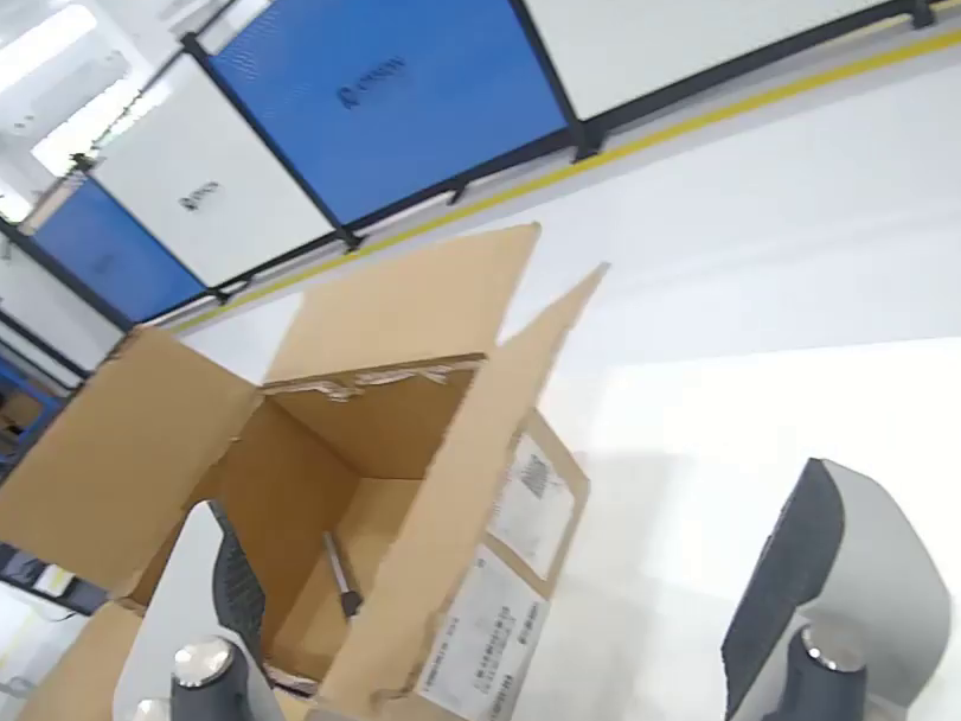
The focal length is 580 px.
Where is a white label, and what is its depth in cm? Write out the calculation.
Location: (488, 633)
Endpoints: (456, 714), (517, 575)
Size in the image = √((517 - 456)² + (714 - 575)²) = 152 px
Actual size ≈ 9.6 cm
Distance = focal length · actual size / size in the image = 580 · 9.6 / 152 = 36.6 cm
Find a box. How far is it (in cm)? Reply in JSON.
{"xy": [393, 429], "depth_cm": 51.6}
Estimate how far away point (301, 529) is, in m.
0.589
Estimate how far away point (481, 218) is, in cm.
257.1
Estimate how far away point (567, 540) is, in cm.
45.6
